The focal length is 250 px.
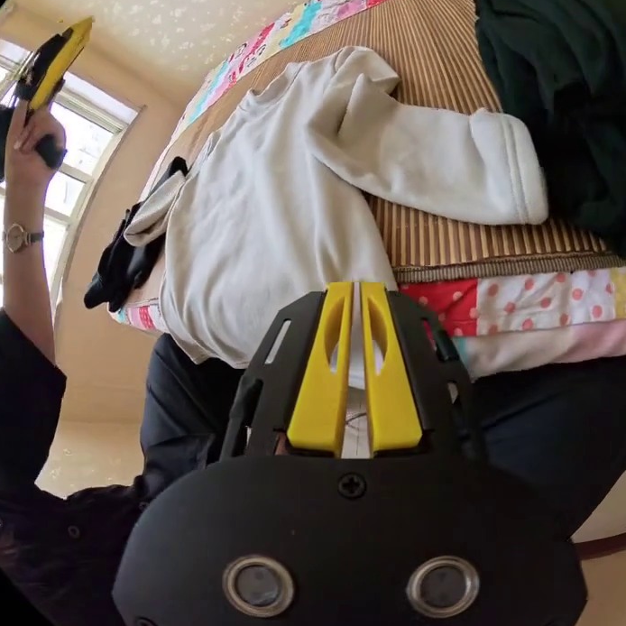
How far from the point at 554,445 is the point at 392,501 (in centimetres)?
23.4

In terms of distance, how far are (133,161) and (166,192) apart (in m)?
1.476

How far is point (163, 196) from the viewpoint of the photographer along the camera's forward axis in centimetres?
65.1

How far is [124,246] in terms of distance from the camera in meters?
0.808

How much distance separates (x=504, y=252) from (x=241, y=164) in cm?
45.8

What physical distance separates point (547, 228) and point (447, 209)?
0.313 ft

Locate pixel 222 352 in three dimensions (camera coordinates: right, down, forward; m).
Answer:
(-0.156, 0.068, 0.425)

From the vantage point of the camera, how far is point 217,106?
2.612 ft

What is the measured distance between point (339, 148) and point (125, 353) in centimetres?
216.6

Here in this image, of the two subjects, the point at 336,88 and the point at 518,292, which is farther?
the point at 336,88

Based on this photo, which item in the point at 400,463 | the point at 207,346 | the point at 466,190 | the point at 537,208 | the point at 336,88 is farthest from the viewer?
the point at 207,346

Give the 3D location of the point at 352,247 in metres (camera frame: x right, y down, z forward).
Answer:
(0.038, -0.065, 0.245)

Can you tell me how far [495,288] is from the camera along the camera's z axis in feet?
0.591

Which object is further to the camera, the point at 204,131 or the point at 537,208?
the point at 204,131

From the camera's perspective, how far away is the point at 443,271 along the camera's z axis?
0.665 feet

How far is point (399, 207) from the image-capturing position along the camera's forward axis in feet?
0.785

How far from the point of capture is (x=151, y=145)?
1532 mm

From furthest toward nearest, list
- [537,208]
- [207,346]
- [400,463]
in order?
[207,346]
[537,208]
[400,463]

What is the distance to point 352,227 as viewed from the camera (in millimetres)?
247

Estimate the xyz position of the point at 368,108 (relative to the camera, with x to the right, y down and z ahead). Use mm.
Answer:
(64, -260, 254)

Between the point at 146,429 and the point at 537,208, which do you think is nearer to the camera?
the point at 537,208

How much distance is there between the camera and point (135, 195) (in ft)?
5.062

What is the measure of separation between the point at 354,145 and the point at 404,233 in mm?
140
